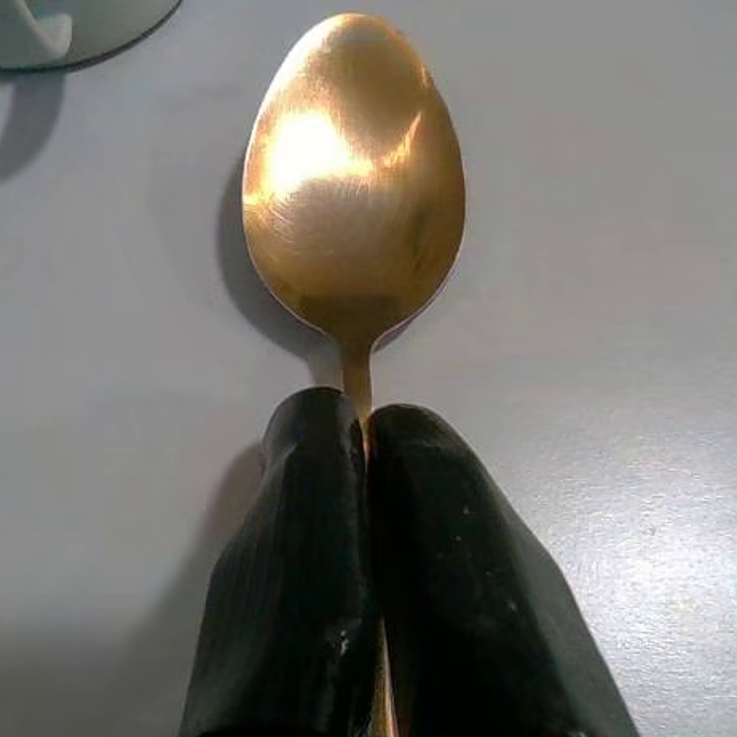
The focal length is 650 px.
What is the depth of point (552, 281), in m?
0.12
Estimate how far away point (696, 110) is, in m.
0.14
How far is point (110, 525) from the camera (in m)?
0.11
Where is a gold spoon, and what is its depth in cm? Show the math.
Position in the image: (354, 177)
Edges: (246, 154), (450, 267)
Size in pixels = sqrt((450 - 246)^2 + (267 - 154)^2) = 233 px
Actual size: about 4.3 cm
Distance = focal length * actual size / size in pixels = 650 * 4.3 / 233 = 12.0 cm
